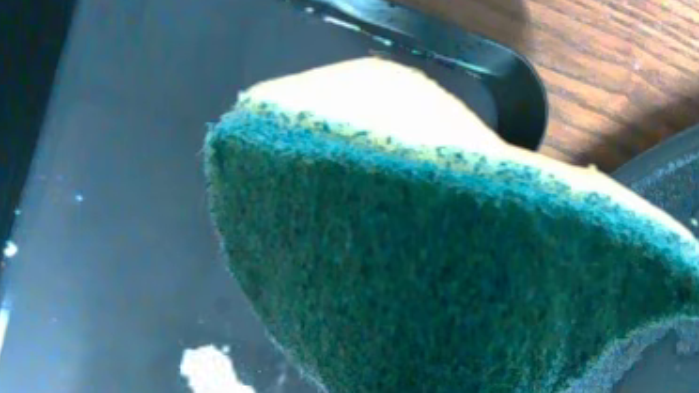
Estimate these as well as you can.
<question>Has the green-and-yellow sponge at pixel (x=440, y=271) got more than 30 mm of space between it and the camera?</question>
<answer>Yes.</answer>
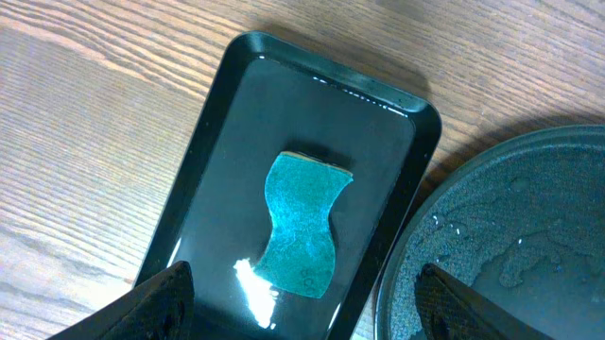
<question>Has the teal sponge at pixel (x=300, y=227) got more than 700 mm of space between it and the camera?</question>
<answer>No.</answer>
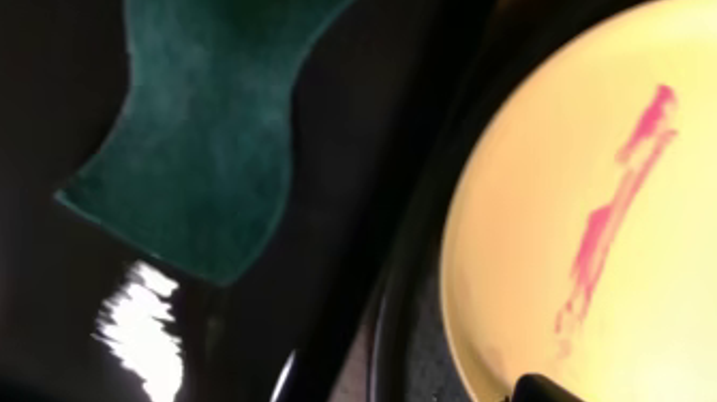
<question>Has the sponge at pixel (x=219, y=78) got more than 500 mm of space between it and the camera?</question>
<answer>No.</answer>
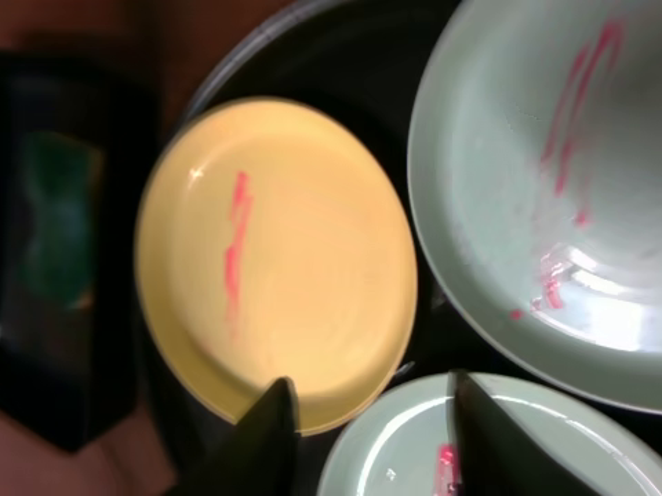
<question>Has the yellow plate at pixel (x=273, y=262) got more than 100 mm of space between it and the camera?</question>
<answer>Yes.</answer>
